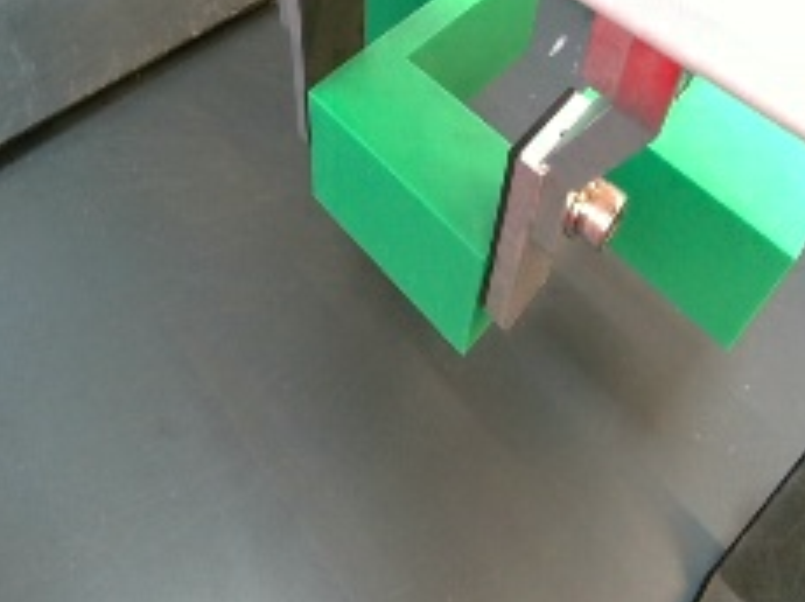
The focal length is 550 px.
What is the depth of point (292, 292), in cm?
21.0
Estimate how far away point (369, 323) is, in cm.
20.5
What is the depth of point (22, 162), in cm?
23.8
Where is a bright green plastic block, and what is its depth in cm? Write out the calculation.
Pixel: (404, 162)
Endpoints: (311, 101), (494, 131)
Apparent size = sqrt((494 - 311)^2 + (131 - 101)^2) = 185 px
True size ≈ 5.2 cm
Distance from the camera = focal length * true size / apparent size = 550 * 5.2 / 185 = 15.5 cm
